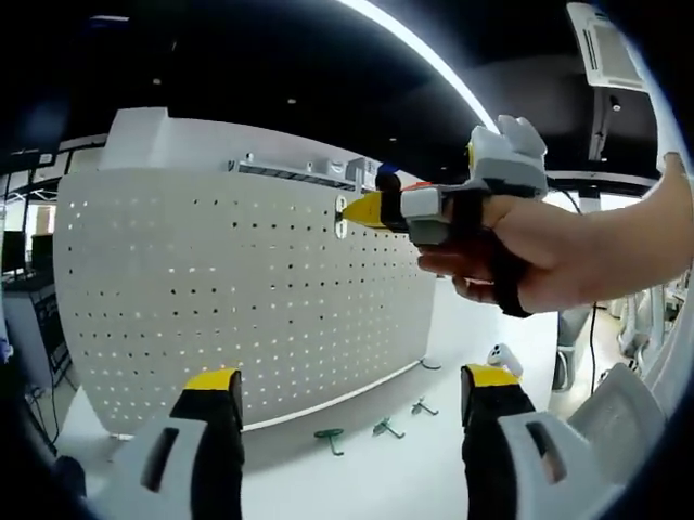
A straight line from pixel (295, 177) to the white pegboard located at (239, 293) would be 253 cm long.
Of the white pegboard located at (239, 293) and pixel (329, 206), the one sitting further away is pixel (329, 206).
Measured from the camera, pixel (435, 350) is 60 cm away.
